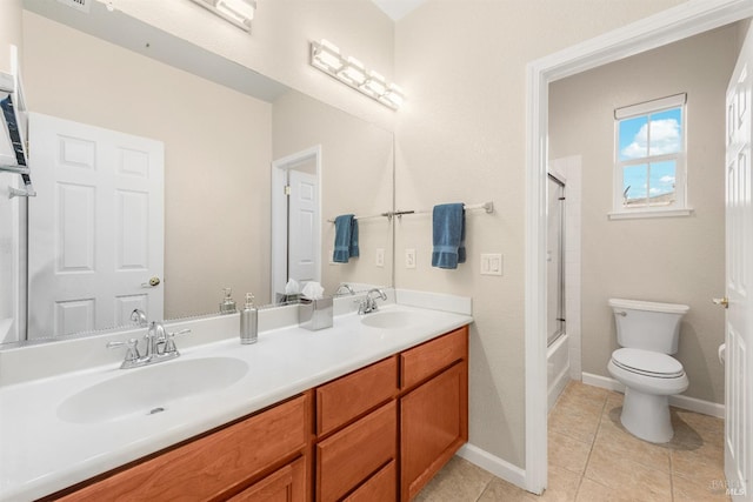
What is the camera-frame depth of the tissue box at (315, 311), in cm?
147.3
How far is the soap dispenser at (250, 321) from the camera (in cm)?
126.8
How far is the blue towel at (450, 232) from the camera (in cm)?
173.2
